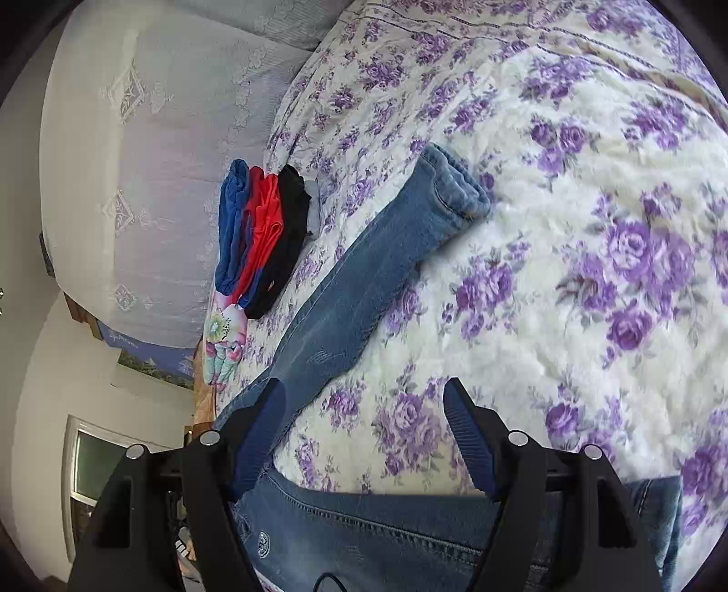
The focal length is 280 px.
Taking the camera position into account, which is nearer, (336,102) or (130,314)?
(336,102)

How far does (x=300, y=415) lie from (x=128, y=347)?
190.3 cm

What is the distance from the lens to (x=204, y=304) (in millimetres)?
1106

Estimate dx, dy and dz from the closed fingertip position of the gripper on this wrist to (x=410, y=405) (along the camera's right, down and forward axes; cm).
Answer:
(2.8, 2.6, 4.7)

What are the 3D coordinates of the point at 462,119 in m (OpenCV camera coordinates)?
(0.086, -0.172, 0.197)

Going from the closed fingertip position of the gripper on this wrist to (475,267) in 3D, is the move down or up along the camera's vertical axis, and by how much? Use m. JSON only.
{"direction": "up", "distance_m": 0.063}

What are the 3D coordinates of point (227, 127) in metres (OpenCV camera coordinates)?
(-0.356, -0.472, 0.544)

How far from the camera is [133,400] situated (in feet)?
4.600

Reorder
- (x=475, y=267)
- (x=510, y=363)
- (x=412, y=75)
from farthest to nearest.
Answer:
(x=412, y=75) > (x=475, y=267) > (x=510, y=363)

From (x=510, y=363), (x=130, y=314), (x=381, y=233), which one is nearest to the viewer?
(x=510, y=363)

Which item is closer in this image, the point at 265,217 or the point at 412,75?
the point at 412,75

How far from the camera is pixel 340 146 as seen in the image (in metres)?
0.458

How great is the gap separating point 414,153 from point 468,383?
0.229m

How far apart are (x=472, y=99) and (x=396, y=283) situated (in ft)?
0.619

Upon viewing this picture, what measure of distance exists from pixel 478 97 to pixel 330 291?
0.849 ft

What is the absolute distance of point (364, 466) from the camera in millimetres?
194

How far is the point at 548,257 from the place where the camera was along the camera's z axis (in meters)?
0.116

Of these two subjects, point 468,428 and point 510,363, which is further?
point 510,363

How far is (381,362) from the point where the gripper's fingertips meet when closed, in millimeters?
88

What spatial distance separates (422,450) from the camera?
0.508ft

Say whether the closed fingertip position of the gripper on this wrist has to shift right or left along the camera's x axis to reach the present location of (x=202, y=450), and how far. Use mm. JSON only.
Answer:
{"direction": "left", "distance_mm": 50}

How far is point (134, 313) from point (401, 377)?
1390 millimetres

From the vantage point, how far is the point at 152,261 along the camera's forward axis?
84.3cm

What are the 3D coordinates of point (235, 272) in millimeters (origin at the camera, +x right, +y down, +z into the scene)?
(-249, -74, 491)

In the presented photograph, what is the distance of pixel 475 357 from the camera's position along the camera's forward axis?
142mm

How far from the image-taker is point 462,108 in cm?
19.9

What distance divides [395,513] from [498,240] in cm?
18.2
